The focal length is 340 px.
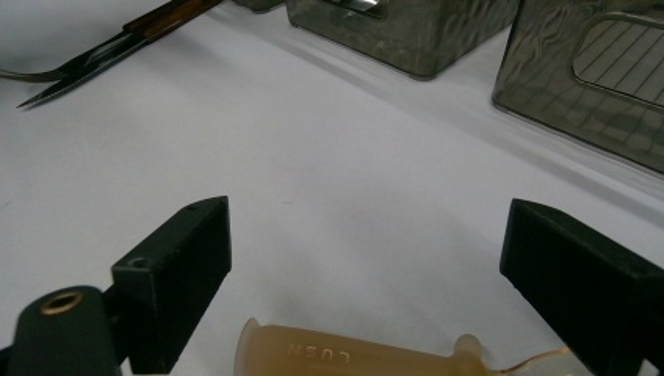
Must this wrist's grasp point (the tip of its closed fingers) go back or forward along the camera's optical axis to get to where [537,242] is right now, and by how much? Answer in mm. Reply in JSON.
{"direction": "back", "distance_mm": 28}

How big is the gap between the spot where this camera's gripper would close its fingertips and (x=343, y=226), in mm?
46

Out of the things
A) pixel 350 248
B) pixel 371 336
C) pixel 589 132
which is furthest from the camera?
pixel 589 132

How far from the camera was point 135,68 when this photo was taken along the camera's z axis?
272 millimetres

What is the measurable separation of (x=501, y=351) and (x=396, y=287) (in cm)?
4.1

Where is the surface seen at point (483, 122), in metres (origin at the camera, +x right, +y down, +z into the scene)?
(0.087, -0.037, 0.194)

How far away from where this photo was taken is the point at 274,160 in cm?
18.8

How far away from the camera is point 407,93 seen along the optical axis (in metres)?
0.218

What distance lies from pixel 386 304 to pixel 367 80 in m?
0.155

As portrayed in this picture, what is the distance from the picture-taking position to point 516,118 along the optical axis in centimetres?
19.5

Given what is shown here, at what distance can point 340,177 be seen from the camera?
0.578 ft

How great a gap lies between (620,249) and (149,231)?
0.176 m

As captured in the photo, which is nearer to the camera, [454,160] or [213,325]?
[213,325]

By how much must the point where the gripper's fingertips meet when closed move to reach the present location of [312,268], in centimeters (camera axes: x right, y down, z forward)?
(-1.7, 2.8, 3.2)

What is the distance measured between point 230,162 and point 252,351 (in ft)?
0.363

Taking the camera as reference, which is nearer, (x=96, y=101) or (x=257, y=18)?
(x=96, y=101)

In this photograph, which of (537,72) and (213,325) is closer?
(213,325)

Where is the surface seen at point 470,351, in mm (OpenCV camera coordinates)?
(48, 57, 117)

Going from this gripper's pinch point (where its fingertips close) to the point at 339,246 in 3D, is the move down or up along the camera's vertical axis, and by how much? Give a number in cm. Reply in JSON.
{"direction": "down", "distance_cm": 1.9}

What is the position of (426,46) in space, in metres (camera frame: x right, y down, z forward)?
(0.058, -0.087, 0.208)

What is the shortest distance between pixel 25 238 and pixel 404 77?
233mm

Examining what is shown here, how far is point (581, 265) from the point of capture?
7.1 cm

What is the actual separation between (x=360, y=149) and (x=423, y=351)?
10.6 cm

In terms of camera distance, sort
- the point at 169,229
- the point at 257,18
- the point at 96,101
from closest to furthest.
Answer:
the point at 169,229 < the point at 96,101 < the point at 257,18

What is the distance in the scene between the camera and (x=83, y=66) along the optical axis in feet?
0.879

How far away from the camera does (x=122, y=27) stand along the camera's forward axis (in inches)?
11.88

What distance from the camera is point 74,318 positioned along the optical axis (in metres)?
0.052
